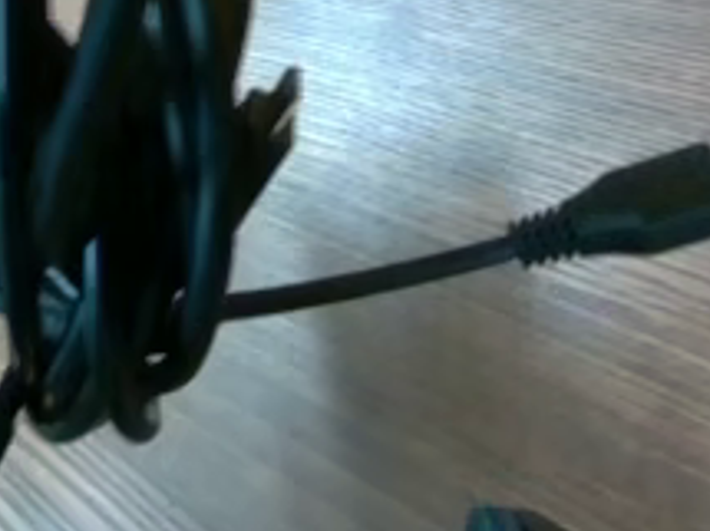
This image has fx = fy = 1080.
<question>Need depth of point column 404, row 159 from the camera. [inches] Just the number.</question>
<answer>14.4</answer>
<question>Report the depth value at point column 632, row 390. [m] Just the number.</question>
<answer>0.320</answer>
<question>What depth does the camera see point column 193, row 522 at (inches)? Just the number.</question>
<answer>14.8</answer>
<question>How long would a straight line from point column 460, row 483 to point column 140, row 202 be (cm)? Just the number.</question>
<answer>21.0</answer>
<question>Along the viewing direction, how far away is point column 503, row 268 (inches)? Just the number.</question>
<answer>13.5</answer>
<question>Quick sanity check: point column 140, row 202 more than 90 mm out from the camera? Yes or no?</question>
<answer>Yes.</answer>
